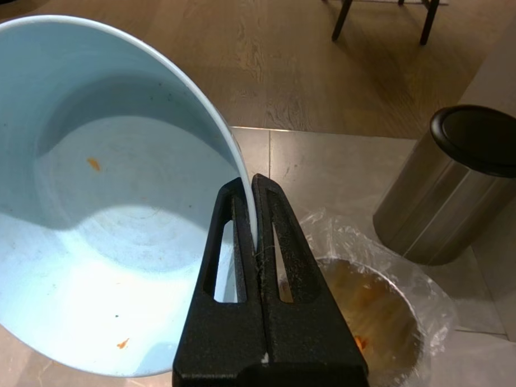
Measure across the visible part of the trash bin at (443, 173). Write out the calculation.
Physical span ~ 21.1 cm
Opposite edges: (415, 146), (491, 219)
Span in pixels = sqrt((491 - 415)**2 + (219 - 146)**2) = 105 px
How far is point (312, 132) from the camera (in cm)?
118.4
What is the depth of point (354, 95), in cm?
132.7
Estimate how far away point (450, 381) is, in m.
0.700
